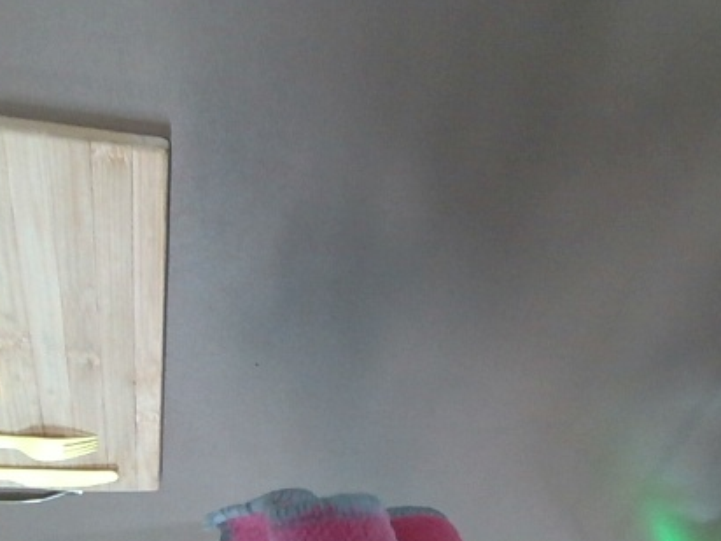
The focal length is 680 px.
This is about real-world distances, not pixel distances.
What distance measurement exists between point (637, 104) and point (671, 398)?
1.053 feet

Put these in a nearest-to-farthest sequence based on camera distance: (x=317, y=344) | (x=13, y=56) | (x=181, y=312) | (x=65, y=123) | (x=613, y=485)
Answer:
(x=13, y=56), (x=65, y=123), (x=181, y=312), (x=317, y=344), (x=613, y=485)

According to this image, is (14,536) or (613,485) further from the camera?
(613,485)

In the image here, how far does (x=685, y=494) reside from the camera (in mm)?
739

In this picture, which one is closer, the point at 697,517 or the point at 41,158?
the point at 41,158

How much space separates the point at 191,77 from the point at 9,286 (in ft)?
0.60

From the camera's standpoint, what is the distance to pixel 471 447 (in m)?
0.63

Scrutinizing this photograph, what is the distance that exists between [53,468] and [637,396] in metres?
0.52

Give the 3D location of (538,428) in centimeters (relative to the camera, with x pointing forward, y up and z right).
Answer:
(62.7, -15.0, 16.9)

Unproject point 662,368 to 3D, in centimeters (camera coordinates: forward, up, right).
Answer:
(59.5, -8.9, 27.4)

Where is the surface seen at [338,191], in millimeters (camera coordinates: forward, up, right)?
(449, 51, -14)

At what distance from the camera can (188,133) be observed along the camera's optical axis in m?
0.41

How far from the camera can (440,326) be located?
53.2 cm

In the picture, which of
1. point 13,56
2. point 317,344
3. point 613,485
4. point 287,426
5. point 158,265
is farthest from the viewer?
point 613,485

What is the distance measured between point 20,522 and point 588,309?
54.1 centimetres

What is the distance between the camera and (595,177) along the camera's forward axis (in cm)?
46.3

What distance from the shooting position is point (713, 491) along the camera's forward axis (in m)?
0.74

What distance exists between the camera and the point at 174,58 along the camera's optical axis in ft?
1.27

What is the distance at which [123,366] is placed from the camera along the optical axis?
50.0 cm

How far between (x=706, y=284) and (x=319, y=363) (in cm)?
32.1

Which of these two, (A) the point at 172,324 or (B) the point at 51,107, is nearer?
(B) the point at 51,107

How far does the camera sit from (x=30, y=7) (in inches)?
14.34

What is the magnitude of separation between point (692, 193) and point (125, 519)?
567mm
